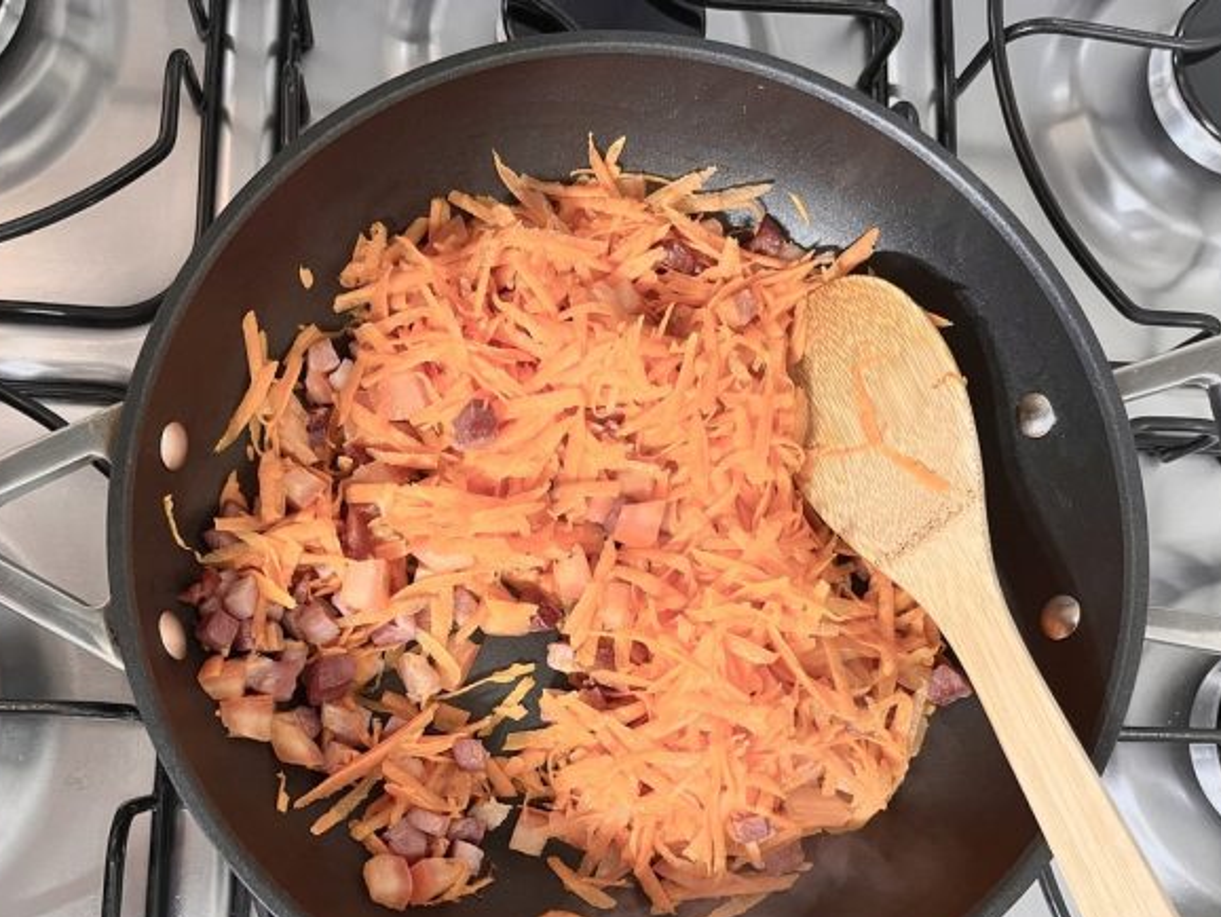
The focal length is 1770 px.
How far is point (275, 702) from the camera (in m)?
0.53
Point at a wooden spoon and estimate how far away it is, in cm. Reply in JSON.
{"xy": [953, 575], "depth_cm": 51.8}
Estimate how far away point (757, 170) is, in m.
0.56
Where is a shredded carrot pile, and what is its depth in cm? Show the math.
Position in the image: (588, 529)
Endpoints: (436, 199), (734, 915)
Span in the image = sqrt((734 - 436)^2 + (915 - 199)^2) = 776 px
Physical span ≈ 23.8 cm
Depth = focal length * physical span / span in the image = 1770 * 23.8 / 776 = 54.3 cm
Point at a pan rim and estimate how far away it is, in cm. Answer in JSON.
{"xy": [142, 641], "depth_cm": 47.1}
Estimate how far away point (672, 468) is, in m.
0.55
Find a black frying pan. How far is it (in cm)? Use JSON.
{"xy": [1031, 510], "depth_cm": 54.7}
